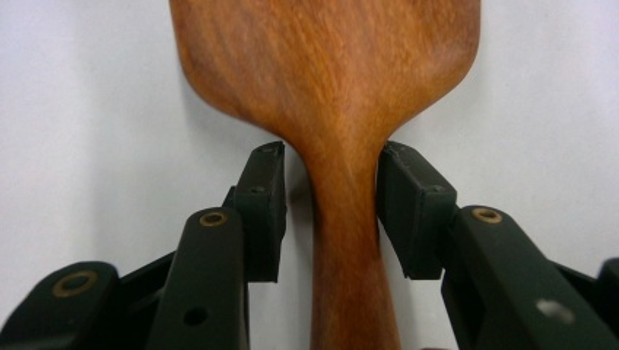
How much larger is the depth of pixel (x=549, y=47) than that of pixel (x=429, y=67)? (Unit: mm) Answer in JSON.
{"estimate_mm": 41}

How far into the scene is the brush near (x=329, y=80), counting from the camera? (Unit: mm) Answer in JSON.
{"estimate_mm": 74}

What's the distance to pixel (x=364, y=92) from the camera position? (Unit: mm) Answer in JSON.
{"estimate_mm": 75}

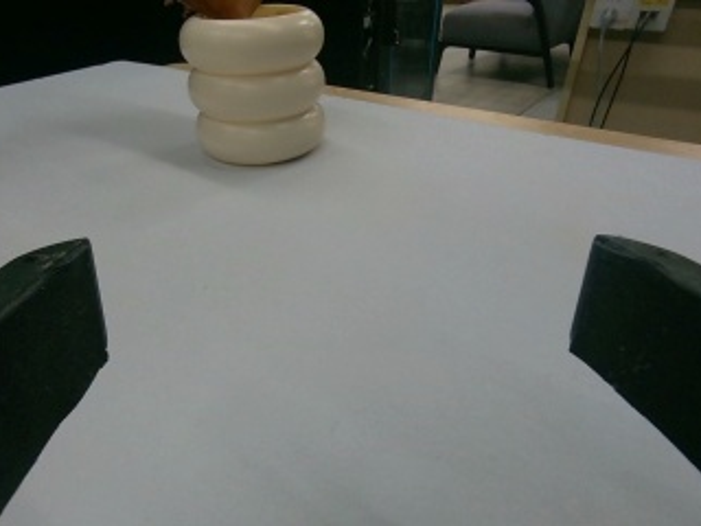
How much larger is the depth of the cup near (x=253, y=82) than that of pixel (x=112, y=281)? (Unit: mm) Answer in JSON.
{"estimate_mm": 86}

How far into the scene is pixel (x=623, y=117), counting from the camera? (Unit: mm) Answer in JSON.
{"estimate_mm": 1389}

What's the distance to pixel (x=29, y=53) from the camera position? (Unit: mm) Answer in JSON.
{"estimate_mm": 782}

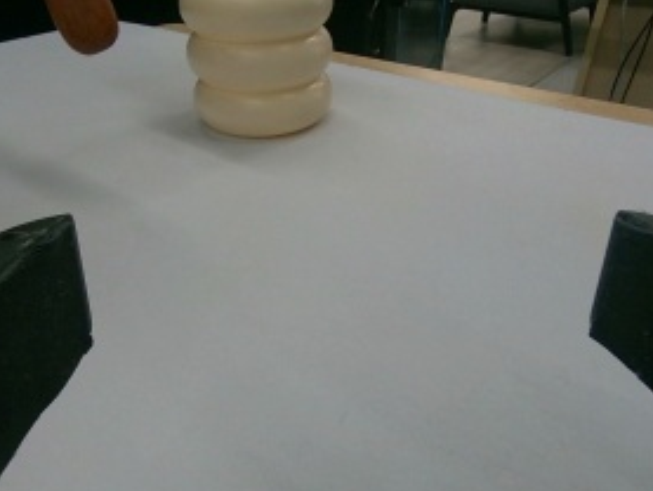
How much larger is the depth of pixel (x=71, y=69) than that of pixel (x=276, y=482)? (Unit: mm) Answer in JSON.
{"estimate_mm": 359}

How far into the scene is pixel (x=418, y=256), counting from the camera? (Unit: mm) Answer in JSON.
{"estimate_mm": 247}

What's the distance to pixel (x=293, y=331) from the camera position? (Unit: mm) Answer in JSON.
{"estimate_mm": 205}

